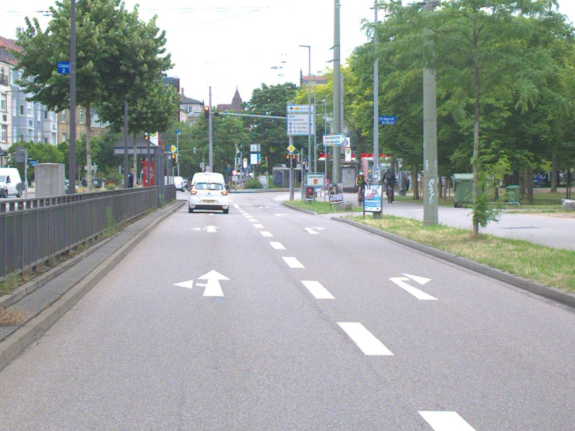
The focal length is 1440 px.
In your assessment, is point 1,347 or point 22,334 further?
point 22,334

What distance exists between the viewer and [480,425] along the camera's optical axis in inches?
346

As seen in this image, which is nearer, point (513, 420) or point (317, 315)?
point (513, 420)

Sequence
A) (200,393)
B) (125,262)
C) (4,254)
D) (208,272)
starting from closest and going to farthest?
(200,393)
(4,254)
(208,272)
(125,262)

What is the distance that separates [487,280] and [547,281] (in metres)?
1.57

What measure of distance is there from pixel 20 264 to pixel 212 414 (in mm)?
7579

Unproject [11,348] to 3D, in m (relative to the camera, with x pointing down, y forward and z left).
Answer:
(1.02, 11.06, 2.12)

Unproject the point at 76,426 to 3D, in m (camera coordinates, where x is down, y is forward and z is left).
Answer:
(1.22, 8.38, 1.23)

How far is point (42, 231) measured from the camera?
1771 cm

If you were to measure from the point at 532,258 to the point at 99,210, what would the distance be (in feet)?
25.5

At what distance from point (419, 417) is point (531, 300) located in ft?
31.0

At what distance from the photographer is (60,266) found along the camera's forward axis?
1923cm

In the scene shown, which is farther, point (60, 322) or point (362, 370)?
point (60, 322)

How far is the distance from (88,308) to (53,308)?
1210 millimetres

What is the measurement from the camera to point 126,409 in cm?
905

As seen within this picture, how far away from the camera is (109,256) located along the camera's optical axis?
74.3 ft

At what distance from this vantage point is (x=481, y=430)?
28.6 ft

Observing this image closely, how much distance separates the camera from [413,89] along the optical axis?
67.6 m

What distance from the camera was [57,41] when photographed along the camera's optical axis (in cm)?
3393

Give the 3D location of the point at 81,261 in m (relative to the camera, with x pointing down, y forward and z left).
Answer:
(0.66, 20.73, 2.98)

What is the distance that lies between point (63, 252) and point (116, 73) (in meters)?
14.1

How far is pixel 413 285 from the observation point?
794 inches

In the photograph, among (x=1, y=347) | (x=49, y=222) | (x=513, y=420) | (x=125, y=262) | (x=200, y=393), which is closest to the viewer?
(x=513, y=420)
